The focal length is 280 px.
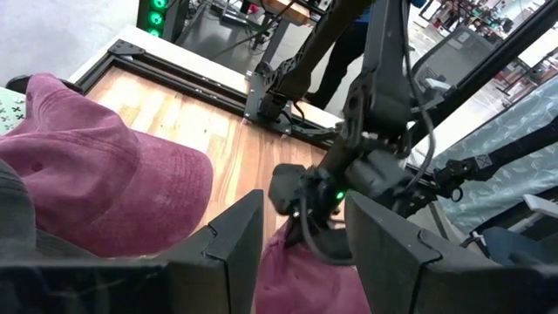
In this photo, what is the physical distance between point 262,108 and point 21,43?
1745 mm

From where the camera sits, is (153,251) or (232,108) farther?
(232,108)

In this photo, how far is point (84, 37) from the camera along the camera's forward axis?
1832 millimetres

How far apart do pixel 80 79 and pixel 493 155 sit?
3.341 feet

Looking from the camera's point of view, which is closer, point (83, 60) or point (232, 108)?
point (232, 108)

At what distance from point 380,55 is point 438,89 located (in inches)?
88.31

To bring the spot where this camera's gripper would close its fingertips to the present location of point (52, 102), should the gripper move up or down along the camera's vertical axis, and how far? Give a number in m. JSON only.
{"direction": "up", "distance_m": 0.072}

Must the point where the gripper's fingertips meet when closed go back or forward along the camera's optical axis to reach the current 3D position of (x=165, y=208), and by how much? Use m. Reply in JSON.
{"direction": "forward", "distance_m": 0.152}

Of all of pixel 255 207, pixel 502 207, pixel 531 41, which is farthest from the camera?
pixel 502 207

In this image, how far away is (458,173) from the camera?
848 millimetres

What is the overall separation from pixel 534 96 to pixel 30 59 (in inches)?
126.89

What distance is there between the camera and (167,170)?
0.924ft

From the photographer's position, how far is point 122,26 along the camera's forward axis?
208.8 cm

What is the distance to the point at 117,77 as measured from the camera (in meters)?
0.596

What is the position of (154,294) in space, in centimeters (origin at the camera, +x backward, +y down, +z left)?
(-3.5, 1.7, 1.6)

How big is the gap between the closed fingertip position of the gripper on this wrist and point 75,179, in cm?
21.0

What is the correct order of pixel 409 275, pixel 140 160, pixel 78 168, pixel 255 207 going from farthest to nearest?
pixel 140 160
pixel 78 168
pixel 255 207
pixel 409 275

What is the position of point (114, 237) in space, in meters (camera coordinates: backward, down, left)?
(-0.243, 0.068, 0.144)

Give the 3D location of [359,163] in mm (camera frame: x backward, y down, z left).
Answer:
(-338, 5, -94)

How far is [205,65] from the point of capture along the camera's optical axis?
0.760 m

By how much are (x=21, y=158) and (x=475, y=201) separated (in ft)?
9.510

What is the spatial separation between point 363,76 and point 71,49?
6.650ft

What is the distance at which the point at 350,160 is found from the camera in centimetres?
35.4

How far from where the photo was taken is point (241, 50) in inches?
103.28

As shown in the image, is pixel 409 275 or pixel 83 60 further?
pixel 83 60

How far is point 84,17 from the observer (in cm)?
195.1

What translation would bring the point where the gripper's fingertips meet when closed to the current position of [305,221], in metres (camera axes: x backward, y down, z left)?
(-0.264, 0.062, -0.023)
